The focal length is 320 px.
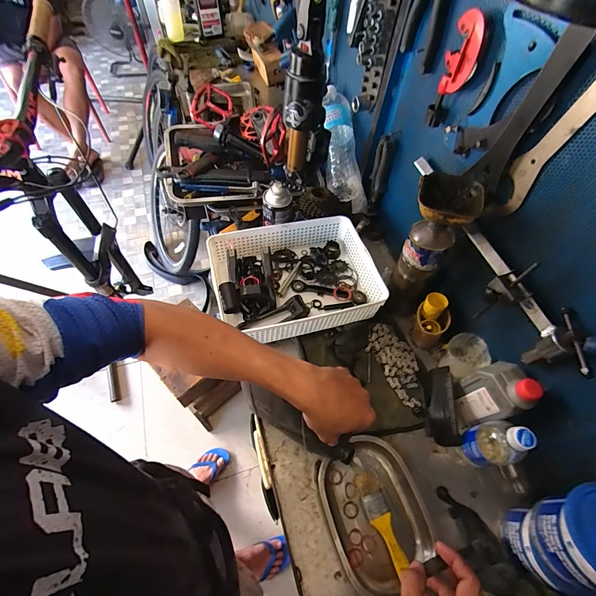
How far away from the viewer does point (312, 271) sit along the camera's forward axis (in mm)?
733

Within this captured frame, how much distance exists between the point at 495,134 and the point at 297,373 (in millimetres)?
424

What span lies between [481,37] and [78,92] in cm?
242.0

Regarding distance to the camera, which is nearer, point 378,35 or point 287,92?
point 287,92

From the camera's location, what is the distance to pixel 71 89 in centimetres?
196.9

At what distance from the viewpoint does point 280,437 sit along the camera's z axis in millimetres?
567

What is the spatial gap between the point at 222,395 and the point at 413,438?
2.985 feet

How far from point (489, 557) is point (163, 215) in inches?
71.40

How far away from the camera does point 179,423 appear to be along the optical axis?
1.32 m

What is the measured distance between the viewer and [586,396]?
16.82 inches

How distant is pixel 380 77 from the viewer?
673 mm

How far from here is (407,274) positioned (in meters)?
0.61

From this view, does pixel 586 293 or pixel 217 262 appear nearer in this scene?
pixel 586 293

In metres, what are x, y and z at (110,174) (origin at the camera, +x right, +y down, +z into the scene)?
(-1.262, -0.828, 2.141)

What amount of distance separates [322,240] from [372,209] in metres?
0.17

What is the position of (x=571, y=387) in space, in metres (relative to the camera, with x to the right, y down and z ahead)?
(0.383, 0.126, 0.445)

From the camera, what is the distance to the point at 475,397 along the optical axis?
543mm

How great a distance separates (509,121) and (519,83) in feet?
0.14

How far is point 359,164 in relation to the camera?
2.711 feet

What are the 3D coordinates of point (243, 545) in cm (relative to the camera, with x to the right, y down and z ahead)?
(-19.5, 88.2, 113.4)

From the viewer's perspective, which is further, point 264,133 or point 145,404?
point 145,404

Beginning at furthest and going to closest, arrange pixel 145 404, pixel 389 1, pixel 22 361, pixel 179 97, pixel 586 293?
pixel 145 404 → pixel 179 97 → pixel 389 1 → pixel 586 293 → pixel 22 361

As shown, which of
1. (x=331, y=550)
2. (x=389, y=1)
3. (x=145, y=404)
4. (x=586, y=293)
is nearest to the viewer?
(x=586, y=293)
